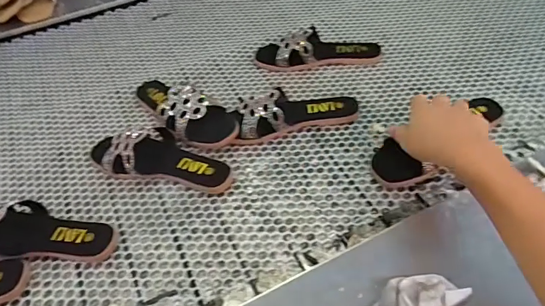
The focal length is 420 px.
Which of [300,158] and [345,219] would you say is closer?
[345,219]

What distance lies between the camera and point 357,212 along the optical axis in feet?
1.923

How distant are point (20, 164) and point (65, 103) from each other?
0.506 ft

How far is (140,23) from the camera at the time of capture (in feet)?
3.210

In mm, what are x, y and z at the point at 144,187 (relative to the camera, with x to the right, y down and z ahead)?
(-197, 52, 649)

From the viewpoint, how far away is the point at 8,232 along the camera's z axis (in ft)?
1.909

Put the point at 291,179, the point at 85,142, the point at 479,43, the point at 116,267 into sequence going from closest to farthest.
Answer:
the point at 116,267 < the point at 291,179 < the point at 85,142 < the point at 479,43

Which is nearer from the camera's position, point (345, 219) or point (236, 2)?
point (345, 219)

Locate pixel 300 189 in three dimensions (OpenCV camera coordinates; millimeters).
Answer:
(40, 53, 619)

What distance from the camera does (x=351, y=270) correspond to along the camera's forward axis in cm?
49.5

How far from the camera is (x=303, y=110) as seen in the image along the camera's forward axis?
71.3 centimetres

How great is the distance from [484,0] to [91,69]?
0.855m

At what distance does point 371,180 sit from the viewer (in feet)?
2.027

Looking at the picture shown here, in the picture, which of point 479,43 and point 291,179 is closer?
point 291,179

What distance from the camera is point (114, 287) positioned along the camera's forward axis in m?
0.541

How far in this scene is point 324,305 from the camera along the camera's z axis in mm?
466

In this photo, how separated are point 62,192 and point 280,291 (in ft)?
1.284

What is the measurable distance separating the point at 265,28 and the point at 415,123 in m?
0.518

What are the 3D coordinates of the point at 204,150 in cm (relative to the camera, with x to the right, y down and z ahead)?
(-11.1, -0.5, 69.5)

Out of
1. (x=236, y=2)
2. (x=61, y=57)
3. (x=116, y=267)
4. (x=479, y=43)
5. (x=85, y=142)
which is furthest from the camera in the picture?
(x=236, y=2)

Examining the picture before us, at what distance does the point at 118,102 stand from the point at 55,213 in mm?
253

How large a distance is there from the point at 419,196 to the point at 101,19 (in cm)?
81.9

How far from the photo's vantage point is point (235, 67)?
842 mm
